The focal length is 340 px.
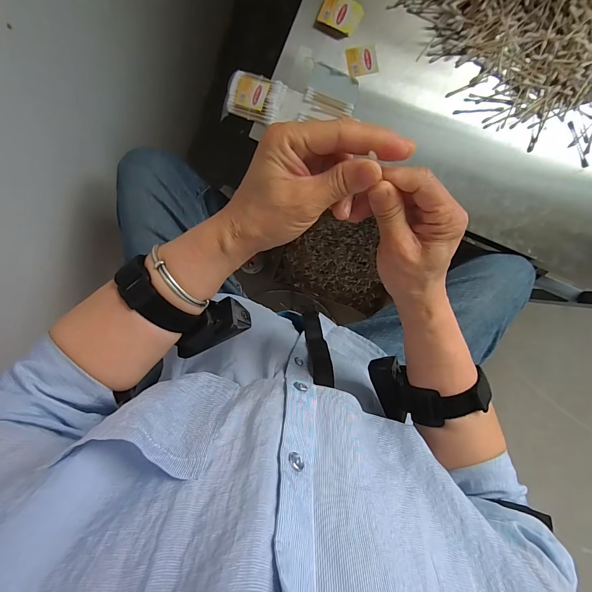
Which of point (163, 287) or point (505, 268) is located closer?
point (163, 287)

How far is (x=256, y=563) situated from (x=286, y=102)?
1.725 ft

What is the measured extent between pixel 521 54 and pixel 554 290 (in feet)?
1.625

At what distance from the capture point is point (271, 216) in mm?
231

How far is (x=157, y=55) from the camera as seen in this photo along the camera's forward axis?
0.748 m

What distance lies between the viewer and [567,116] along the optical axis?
489mm

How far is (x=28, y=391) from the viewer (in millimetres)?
244

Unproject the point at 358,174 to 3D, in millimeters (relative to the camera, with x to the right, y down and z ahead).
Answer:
(40, -78, 218)

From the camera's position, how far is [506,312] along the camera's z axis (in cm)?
48.9

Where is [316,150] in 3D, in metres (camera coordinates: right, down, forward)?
(0.014, -0.095, 0.220)

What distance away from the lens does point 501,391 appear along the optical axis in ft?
3.497

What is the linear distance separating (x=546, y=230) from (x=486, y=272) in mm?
120

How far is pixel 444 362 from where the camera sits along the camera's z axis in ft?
0.950

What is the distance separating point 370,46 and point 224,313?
17.77 inches

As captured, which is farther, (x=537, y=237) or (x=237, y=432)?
(x=537, y=237)

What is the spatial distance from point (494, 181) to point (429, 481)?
448 millimetres

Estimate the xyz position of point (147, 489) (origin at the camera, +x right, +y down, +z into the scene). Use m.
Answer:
(-0.081, 0.106, 0.185)

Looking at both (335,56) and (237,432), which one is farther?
(335,56)

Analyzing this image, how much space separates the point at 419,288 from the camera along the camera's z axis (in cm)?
26.8

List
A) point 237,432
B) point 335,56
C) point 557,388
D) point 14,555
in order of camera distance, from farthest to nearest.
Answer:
point 557,388 → point 335,56 → point 237,432 → point 14,555

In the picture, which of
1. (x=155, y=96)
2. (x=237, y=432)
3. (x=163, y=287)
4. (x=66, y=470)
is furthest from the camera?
(x=155, y=96)

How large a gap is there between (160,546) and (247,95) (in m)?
0.523

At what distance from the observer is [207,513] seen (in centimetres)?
16.8
